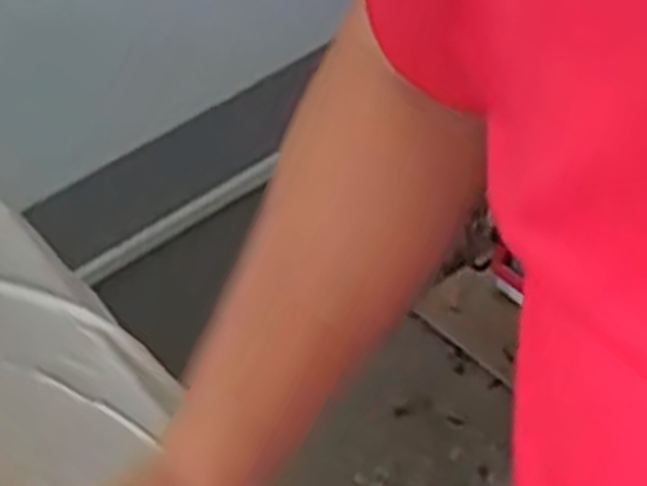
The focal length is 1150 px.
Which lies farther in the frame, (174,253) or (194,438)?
(174,253)

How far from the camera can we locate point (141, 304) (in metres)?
1.502

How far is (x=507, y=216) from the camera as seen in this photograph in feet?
1.203

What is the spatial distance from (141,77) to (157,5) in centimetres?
10.8

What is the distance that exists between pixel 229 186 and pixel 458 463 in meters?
0.527

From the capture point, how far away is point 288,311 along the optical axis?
517mm

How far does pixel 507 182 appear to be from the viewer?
36.3 centimetres

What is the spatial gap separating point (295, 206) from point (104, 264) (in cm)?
98.2

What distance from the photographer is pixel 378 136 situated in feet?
1.714

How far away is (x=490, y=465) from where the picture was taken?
172.0cm

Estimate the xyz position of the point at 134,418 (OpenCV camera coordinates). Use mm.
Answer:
(-114, 106, 717)

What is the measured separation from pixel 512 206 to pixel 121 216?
1.173 m

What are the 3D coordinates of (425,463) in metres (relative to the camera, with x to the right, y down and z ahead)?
(0.149, 0.319, 1.688)

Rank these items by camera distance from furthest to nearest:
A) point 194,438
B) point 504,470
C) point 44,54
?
point 504,470 → point 44,54 → point 194,438

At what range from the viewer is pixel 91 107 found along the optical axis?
4.889 feet

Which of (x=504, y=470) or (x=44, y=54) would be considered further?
(x=504, y=470)

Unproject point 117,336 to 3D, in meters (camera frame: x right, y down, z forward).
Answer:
(-0.130, 0.059, 0.748)

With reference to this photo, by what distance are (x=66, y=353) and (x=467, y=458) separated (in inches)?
42.32

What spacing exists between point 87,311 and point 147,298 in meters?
0.743

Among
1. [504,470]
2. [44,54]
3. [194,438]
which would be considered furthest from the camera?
[504,470]

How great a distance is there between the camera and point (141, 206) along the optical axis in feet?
4.984

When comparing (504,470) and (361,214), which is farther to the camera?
(504,470)

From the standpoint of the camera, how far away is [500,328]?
1841mm
